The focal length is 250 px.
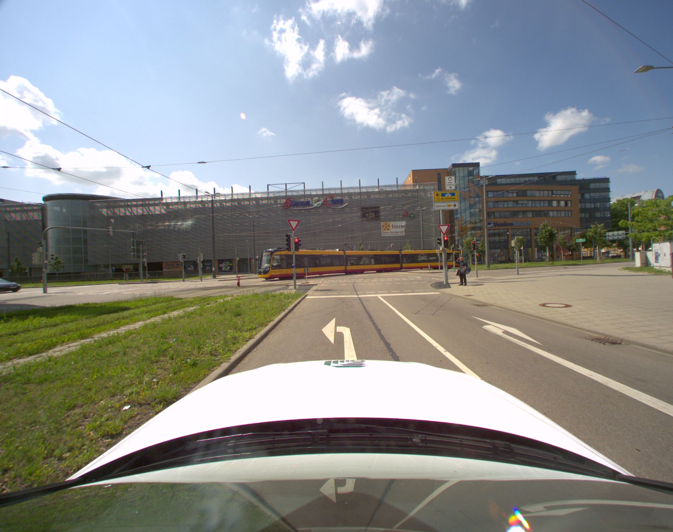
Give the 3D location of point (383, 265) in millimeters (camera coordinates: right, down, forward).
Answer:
(6669, 210, 39362)

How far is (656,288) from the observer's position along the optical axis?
927cm

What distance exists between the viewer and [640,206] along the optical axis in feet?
67.0

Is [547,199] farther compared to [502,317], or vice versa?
[547,199]

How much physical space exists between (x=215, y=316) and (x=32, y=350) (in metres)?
3.51

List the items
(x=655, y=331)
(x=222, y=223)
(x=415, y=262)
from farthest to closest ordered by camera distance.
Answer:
(x=222, y=223)
(x=415, y=262)
(x=655, y=331)

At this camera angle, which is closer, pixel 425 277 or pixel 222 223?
pixel 425 277

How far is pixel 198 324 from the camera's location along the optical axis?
6438mm

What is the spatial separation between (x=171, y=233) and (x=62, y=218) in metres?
32.4

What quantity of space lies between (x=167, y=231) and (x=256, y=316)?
87.0m

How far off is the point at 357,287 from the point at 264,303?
25.6 ft

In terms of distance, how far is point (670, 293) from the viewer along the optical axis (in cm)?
809

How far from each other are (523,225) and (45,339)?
9510 centimetres

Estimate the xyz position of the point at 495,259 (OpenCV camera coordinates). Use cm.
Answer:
(4676, -144, 7633)

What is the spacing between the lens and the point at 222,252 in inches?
2879

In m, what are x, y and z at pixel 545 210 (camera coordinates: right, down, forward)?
(62.74, -16.55, 77.39)

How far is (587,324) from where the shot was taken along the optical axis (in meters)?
5.68

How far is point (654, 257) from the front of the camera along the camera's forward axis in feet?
53.5

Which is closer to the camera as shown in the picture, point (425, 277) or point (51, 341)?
point (51, 341)

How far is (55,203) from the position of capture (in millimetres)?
73703

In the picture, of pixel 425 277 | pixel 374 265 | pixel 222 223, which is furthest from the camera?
pixel 222 223

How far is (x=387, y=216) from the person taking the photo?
7119 centimetres

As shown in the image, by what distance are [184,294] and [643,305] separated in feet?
66.4
